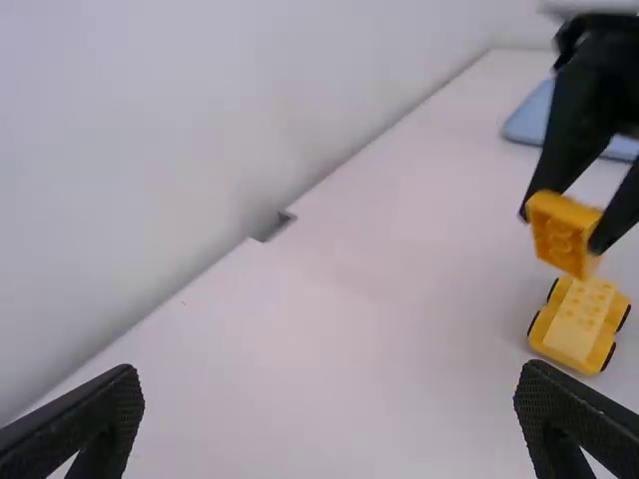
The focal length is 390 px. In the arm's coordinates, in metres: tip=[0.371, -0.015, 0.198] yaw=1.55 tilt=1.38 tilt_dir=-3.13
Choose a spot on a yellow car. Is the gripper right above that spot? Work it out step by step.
Yellow car: at (573, 329)
Spot straight below the gripper: below the picture
Offset right in the picture ≈ 0.161 m
Offset up in the picture ≈ 0.150 m
Picture right, in the arm's axes = (cos(yaw), sin(yaw)) = (cos(1.55), sin(1.55)) = (0.021, 1.000)
Picture up, in the arm's axes = (-sin(yaw), cos(yaw)) = (-1.000, 0.021)
Move = offset right × picture right + offset up × picture up = 0.161 × (0.021, 1.000) + 0.150 × (-1.000, 0.021) = (-0.147, 0.164) m
Target = tip + move = (0.371, -0.015) + (-0.147, 0.164) = (0.224, 0.149) m
Distance to move = √((-0.147)² + 0.164²) = 0.220 m
Lined up (within 0.02 m)? 0.220 ≥ 0.02, so no
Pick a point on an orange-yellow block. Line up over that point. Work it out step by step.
Orange-yellow block: at (562, 222)
Spot straight below the gripper: below the picture
Offset right in the picture ≈ 0.108 m
Offset up in the picture ≈ 0.103 m
Picture right, in the arm's axes = (cos(yaw), sin(yaw)) = (cos(1.55), sin(1.55)) = (0.021, 1.000)
Picture up, in the arm's axes = (-sin(yaw), cos(yaw)) = (-1.000, 0.021)
Move = offset right × picture right + offset up × picture up = 0.108 × (0.021, 1.000) + 0.103 × (-1.000, 0.021) = (-0.101, 0.110) m
Target = tip + move = (0.371, -0.015) + (-0.101, 0.110) = (0.270, 0.095) m
Distance to move = √((-0.101)² + 0.110²) = 0.149 m
Lined up to begin with (within 0.02 m)? 0.149 ≥ 0.02, so no
